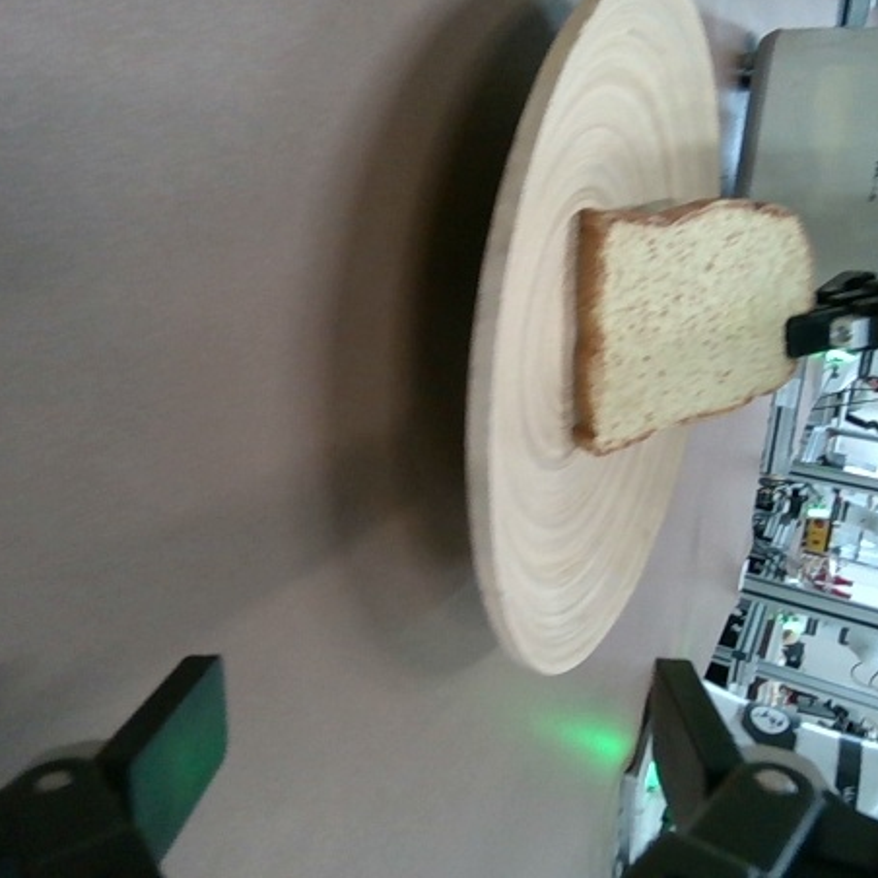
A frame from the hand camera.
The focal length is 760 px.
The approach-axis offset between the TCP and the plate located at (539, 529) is 17 centimeters.
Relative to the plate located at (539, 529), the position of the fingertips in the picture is lower.
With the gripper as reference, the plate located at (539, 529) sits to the right.
